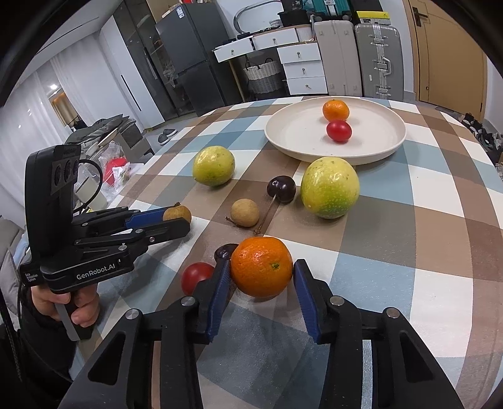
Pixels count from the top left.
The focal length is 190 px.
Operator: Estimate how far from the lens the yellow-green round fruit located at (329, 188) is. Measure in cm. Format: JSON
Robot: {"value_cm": 12.8}
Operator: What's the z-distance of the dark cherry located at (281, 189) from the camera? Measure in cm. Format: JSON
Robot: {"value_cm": 17.3}
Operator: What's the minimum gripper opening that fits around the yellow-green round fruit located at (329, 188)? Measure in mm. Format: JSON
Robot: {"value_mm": 45}
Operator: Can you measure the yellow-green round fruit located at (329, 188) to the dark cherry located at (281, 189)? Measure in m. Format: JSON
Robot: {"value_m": 0.053}
